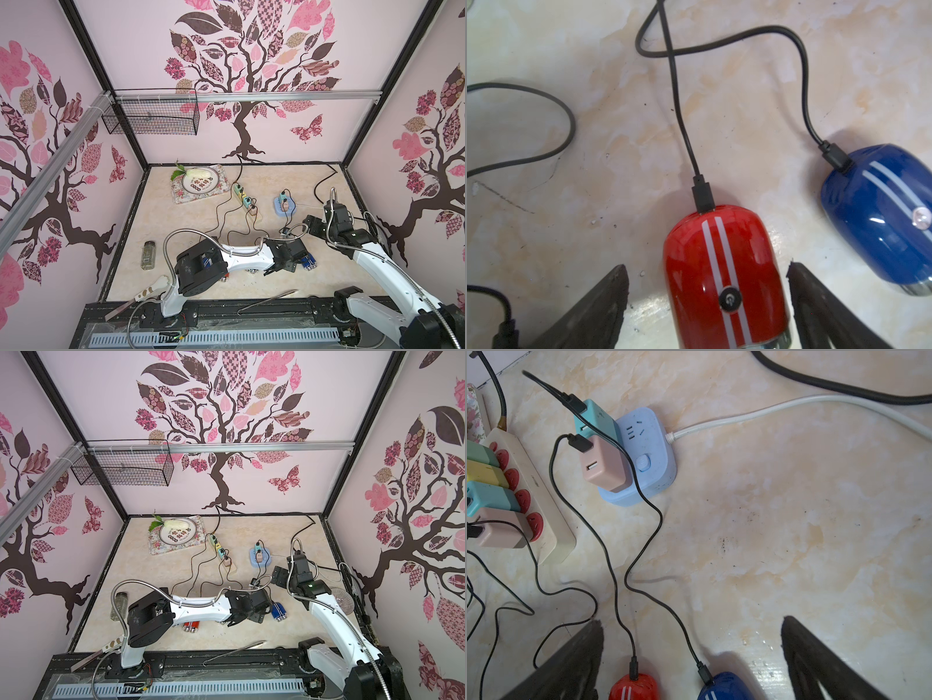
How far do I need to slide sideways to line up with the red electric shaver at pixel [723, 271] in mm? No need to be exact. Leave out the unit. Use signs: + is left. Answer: -8
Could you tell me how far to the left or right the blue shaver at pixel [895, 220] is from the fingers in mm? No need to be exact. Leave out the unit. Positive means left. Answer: -94
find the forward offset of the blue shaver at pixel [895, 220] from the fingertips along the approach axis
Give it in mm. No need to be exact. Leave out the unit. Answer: 12
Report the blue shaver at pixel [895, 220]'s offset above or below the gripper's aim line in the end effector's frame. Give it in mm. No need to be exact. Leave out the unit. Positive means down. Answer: -23
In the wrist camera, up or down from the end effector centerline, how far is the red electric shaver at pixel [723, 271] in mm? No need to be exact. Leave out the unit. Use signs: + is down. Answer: -16
